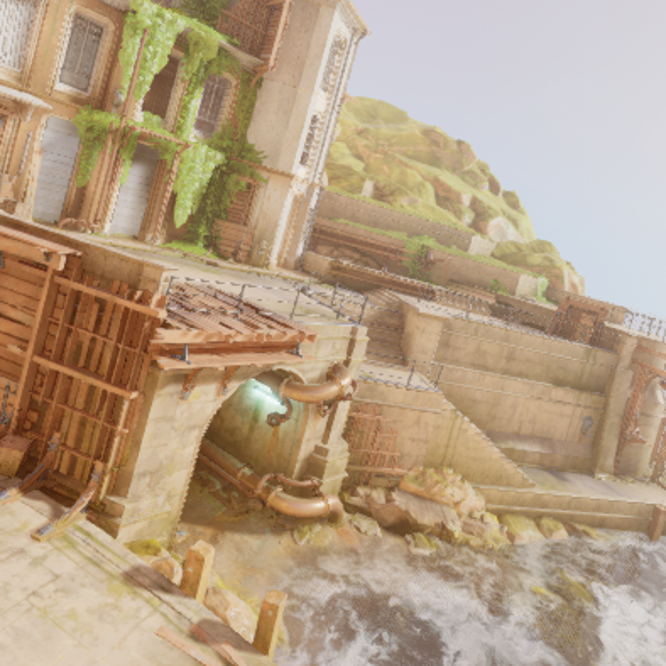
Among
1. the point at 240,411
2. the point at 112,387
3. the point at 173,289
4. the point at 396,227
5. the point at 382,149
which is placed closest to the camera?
the point at 112,387

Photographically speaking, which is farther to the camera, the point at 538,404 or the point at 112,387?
the point at 538,404

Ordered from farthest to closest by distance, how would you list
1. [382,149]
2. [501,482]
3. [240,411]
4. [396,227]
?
[382,149] → [396,227] → [501,482] → [240,411]

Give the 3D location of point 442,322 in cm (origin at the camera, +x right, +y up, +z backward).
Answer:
(455, 53, -2197)

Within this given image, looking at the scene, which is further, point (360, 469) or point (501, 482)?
point (501, 482)

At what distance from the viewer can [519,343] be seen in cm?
2395

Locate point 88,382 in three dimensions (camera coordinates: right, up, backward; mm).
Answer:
(-5374, -989, -13231)

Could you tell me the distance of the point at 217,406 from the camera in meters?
14.6

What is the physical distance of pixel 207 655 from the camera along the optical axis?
1125cm

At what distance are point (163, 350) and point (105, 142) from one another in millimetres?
12505

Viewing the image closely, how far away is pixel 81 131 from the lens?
20.6 metres

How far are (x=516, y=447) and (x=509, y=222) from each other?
67.9 ft

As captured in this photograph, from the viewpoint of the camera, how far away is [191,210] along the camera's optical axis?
24.7 m

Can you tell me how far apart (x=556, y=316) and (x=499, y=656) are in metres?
16.3

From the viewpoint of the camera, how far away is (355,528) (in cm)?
1917

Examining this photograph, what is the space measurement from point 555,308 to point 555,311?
8.32 ft

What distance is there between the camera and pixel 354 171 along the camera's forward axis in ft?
114

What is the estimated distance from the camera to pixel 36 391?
44.8 feet

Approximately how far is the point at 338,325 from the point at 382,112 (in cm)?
3352

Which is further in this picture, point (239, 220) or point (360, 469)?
point (239, 220)

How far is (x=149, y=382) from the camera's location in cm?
1282

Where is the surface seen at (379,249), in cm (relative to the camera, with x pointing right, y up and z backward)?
(269, 478, -2981)

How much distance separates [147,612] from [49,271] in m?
7.30
